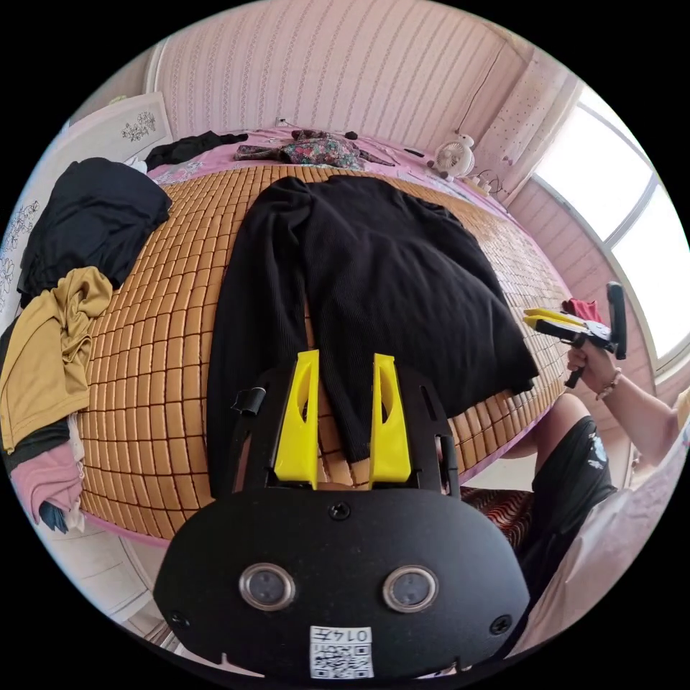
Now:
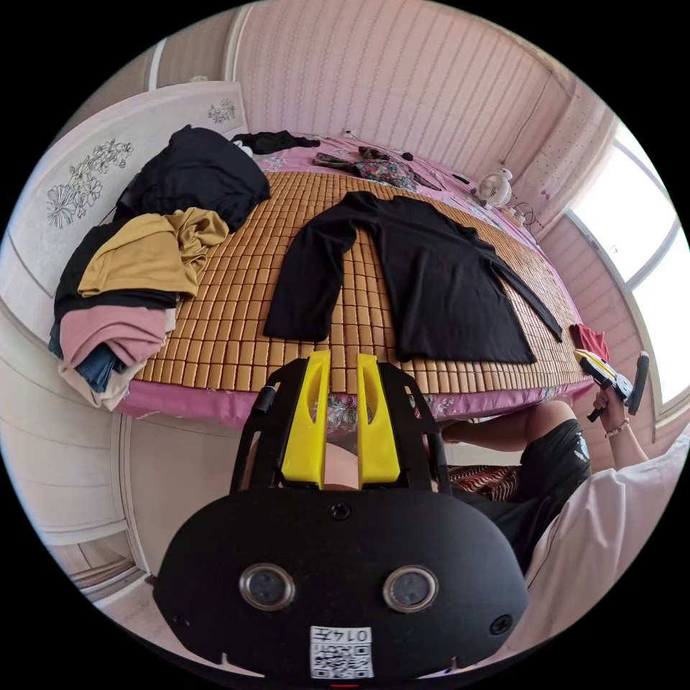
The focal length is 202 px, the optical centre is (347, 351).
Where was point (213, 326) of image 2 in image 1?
[113, 451]
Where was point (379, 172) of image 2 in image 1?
[314, 154]
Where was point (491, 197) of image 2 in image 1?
[453, 167]
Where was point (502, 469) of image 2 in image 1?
[513, 498]
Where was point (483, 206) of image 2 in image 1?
[444, 178]
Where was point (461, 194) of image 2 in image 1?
[418, 168]
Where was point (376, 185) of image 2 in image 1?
[312, 170]
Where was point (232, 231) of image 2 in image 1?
[118, 285]
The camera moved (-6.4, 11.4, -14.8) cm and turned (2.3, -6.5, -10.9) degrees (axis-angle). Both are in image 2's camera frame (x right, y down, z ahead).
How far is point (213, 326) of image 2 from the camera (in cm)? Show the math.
Same point in image 1: (113, 451)
Lens distortion: too large to triangulate
Depth by eye ≈ 29.7 cm
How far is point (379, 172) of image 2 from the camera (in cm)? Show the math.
Same point in image 1: (314, 154)
Lens distortion: too large to triangulate
Depth by eye ≈ 63.5 cm
